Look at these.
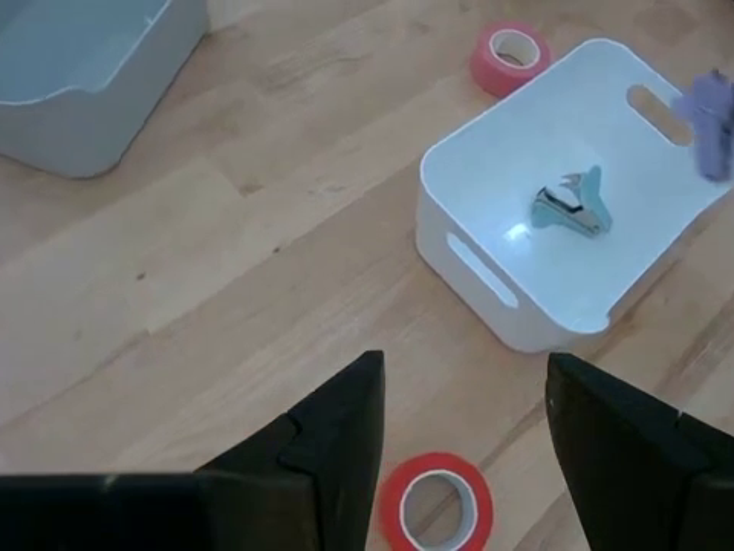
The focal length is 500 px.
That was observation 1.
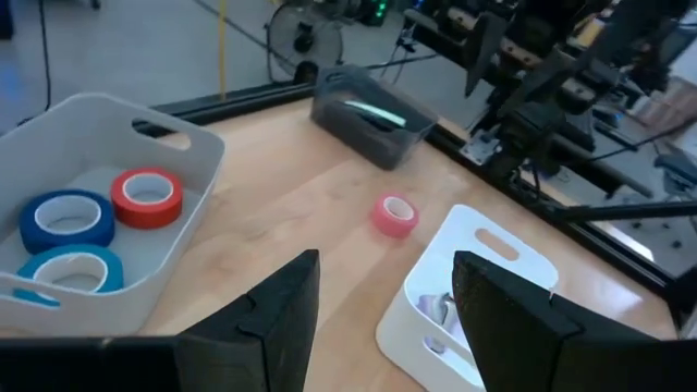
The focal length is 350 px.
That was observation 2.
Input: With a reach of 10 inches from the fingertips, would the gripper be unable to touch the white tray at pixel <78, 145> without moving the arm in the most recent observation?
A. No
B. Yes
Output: B. Yes
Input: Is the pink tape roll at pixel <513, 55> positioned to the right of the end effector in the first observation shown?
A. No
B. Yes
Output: B. Yes
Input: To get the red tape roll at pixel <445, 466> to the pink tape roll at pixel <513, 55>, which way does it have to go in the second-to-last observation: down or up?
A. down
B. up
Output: B. up
